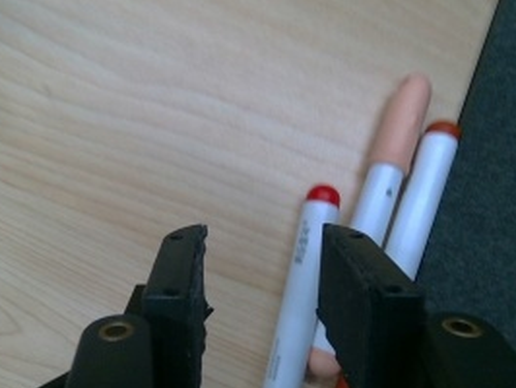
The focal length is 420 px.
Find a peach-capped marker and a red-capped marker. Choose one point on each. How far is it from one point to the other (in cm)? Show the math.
Peach-capped marker: at (402, 121), depth ≈ 17.9 cm
Red-capped marker: at (305, 288), depth ≈ 16.7 cm
Difference in the image plane ≈ 8.2 cm
Depth difference = 17.9 - 16.7 = 1.2 cm
Total distance = √(difference in the image plane² + depth difference²) = √(8.2² + 1.2²) = 8.3 cm
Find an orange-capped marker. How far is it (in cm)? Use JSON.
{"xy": [427, 179], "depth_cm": 17.5}
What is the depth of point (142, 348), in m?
0.065
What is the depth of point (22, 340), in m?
0.175
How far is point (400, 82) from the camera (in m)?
0.198
